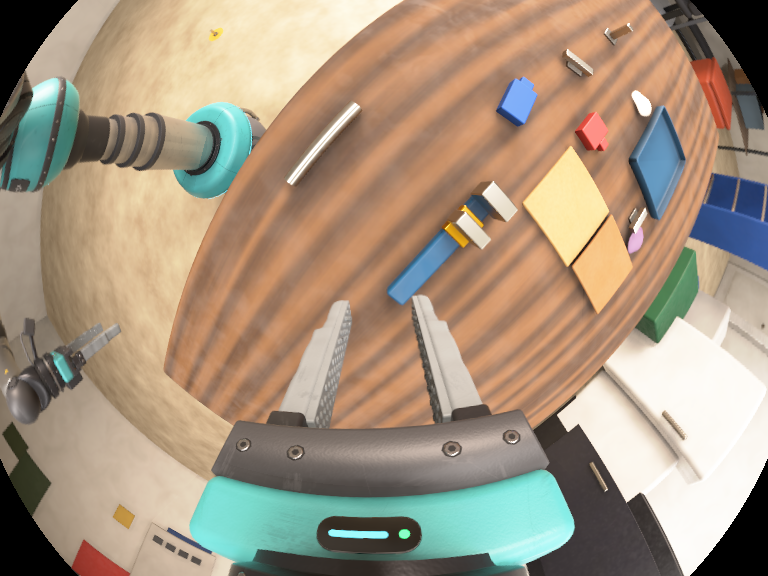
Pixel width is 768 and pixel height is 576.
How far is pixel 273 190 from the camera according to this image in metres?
0.259

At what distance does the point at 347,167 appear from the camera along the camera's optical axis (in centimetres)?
25.2

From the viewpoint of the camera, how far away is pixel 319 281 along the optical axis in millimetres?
300

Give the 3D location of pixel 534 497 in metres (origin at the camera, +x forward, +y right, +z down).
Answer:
(0.031, 0.030, 0.041)

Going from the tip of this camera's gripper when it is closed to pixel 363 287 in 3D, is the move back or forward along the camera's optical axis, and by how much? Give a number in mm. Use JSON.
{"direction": "forward", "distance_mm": 135}

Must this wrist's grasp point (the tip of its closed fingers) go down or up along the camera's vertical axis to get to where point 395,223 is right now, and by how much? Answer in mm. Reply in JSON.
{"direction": "up", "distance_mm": 86}

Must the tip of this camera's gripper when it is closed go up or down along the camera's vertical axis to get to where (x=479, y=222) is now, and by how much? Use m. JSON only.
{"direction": "up", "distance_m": 0.085}

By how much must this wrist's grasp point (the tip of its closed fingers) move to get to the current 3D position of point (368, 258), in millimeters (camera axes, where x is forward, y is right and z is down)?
(122, -16, -48)

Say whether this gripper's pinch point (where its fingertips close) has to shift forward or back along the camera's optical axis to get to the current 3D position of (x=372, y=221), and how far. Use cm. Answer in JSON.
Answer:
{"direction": "forward", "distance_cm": 10.7}

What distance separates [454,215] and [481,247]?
42mm

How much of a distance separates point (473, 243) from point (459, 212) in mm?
34

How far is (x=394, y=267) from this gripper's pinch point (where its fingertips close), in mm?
133

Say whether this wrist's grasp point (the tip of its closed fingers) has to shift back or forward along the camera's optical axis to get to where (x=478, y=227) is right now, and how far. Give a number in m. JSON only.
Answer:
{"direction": "forward", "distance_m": 0.058}

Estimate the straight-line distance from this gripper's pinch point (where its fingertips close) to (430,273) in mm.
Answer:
127

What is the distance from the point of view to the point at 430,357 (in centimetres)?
10.1

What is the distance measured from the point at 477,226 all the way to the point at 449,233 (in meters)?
0.038

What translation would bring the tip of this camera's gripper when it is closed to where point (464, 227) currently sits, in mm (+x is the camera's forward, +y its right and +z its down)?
(59, 78, -71)

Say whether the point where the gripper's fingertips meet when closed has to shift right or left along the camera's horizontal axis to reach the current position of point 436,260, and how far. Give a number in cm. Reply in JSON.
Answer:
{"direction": "right", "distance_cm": 5.9}

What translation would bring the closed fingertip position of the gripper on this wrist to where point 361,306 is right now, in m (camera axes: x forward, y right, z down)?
(0.144, -0.026, 0.009)

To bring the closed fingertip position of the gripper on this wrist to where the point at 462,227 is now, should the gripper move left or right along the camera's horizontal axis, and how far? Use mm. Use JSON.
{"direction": "right", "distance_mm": 76}
